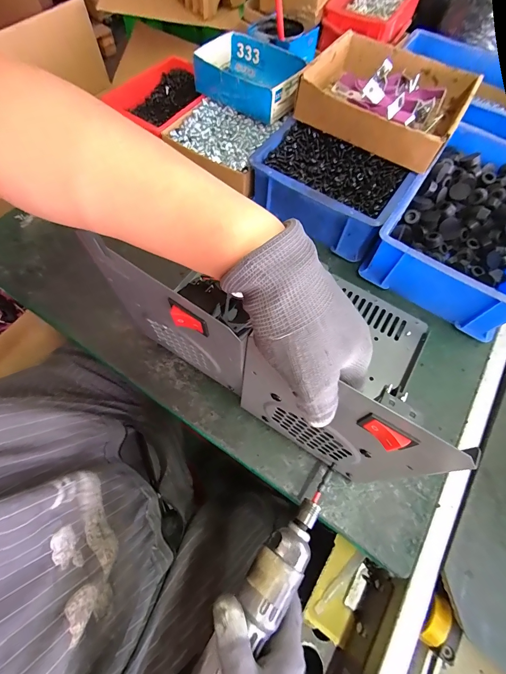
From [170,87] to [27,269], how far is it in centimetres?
42.7

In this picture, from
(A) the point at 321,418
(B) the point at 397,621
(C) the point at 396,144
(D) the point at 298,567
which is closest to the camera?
(A) the point at 321,418

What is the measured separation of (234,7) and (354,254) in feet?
2.432

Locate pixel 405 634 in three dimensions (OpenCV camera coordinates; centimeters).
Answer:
(14.3, 27.9, 29.2)

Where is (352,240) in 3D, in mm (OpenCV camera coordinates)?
(140, -135, 443)

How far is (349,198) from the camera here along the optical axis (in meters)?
0.452

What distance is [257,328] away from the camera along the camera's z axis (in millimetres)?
170

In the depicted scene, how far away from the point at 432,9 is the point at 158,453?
1.147 meters

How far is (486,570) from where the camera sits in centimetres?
31.1

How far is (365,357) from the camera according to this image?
0.633 ft

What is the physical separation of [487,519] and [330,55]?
2.094 feet

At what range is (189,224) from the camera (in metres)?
0.160

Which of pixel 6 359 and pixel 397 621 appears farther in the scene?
pixel 6 359

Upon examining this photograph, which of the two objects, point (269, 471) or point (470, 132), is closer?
point (269, 471)

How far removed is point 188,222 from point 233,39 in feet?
1.909

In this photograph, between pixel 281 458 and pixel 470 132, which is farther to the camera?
pixel 470 132

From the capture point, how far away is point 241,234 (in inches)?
6.10

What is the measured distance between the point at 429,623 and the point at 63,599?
0.341 m

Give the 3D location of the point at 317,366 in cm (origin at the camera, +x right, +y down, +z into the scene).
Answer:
(3.3, 1.5, 16.2)

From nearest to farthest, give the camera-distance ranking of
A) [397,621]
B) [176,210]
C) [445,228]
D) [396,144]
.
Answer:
[176,210] → [397,621] → [396,144] → [445,228]

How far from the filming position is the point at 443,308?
42.6cm

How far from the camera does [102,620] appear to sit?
0.272 meters

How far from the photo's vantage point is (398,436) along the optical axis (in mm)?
187
